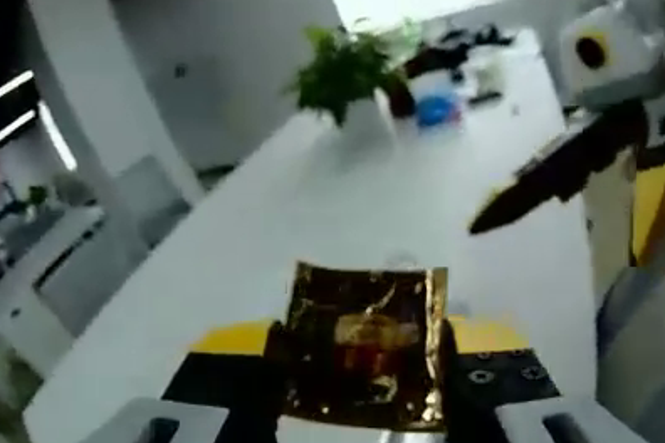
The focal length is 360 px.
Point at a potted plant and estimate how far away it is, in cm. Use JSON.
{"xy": [350, 67], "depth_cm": 102.5}
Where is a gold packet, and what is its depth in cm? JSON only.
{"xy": [365, 328], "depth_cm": 12.0}
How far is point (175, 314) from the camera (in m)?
0.693
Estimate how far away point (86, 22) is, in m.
1.975
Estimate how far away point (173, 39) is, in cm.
284.1
